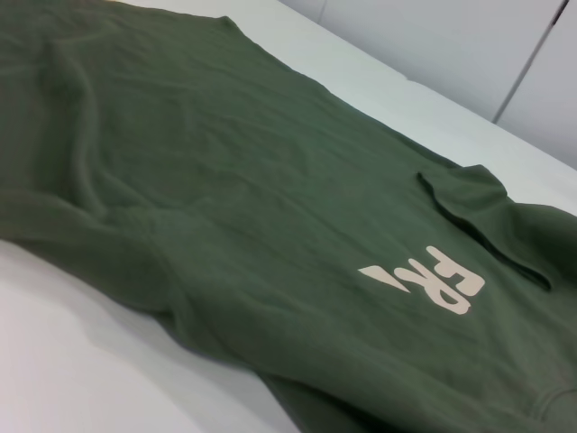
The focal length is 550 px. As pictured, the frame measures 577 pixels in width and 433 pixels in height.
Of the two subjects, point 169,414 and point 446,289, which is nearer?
point 169,414

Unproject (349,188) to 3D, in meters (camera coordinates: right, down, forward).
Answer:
(0.054, -0.026, 0.447)

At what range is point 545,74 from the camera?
2.781ft

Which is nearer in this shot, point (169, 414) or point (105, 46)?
point (169, 414)

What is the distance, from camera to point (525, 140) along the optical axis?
2.910 feet

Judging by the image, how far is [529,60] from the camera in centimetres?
85.8

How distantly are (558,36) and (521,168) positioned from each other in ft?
0.864

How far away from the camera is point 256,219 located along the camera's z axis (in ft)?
1.144

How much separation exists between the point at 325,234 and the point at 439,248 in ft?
0.335

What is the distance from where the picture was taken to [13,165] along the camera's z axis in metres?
0.304

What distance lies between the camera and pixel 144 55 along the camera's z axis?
52.4cm

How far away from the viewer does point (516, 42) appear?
0.862 m

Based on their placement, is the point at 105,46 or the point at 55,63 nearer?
the point at 55,63

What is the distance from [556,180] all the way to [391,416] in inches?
22.85

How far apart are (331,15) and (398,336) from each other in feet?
2.845

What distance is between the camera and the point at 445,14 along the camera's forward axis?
0.916 metres

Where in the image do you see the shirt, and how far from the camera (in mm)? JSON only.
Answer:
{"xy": [253, 199], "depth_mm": 369}

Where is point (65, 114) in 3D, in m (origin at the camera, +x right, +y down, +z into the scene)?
(-0.143, -0.070, 0.364)
